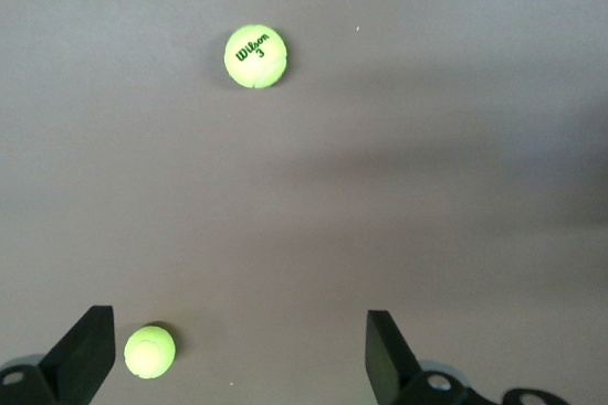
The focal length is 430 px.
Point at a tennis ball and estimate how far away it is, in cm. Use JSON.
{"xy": [255, 51], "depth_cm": 44.7}
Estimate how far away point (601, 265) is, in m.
0.58
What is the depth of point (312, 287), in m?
0.59
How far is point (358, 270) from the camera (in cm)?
58.5
